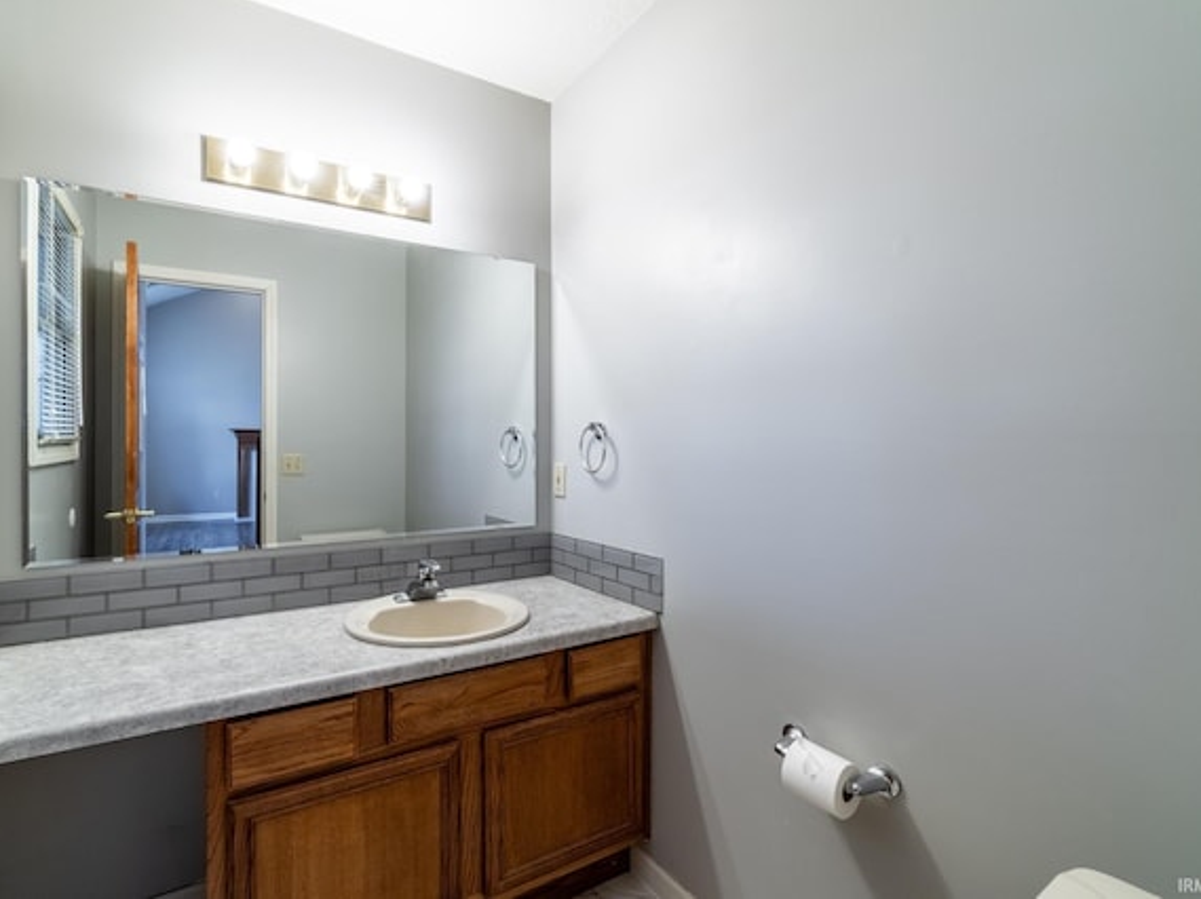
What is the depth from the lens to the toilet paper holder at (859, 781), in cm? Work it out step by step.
Opposite edges: (776, 742), (896, 797)
Real size parallel to the image plane ≈ 26.1 cm
Size in pixels = √((896 − 776)² + (797 − 742)²) = 132 px
Focal length ≈ 580 px
Depth = focal length × real size ÷ size in pixels = 580 × 26.1 ÷ 132 = 114.7 cm
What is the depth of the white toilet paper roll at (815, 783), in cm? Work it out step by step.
Opposite edges: (780, 760), (859, 802)
Real size parallel to the image plane ≈ 17.9 cm
Size in pixels = √((859 − 780)² + (802 − 760)²) = 89 px
Depth = focal length × real size ÷ size in pixels = 580 × 17.9 ÷ 89 = 116.7 cm
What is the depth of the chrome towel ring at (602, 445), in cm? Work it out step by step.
Opposite edges: (594, 421), (594, 475)
Real size parallel to the image plane ≈ 18.8 cm
Size in pixels = 475 − 421 = 54 px
Depth = focal length × real size ÷ size in pixels = 580 × 18.8 ÷ 54 = 201.9 cm
